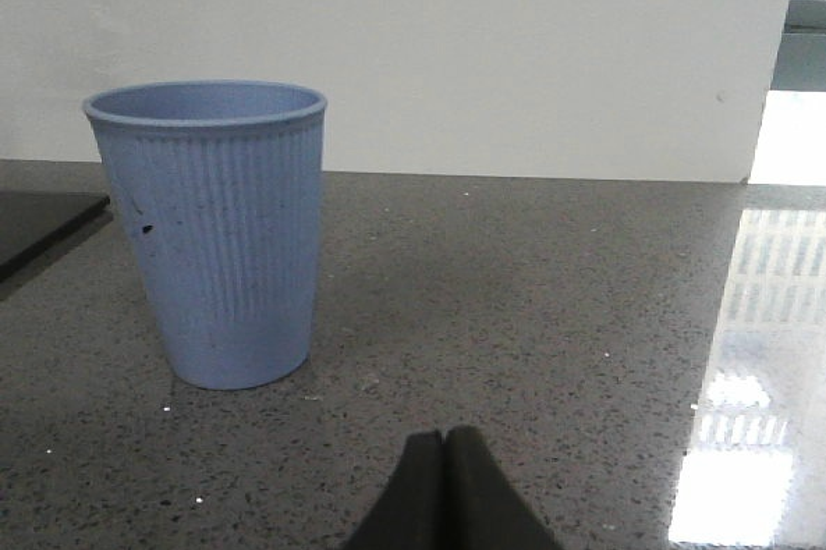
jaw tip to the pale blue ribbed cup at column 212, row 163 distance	150 millimeters
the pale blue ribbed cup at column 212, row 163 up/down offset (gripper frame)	up: 33 millimeters
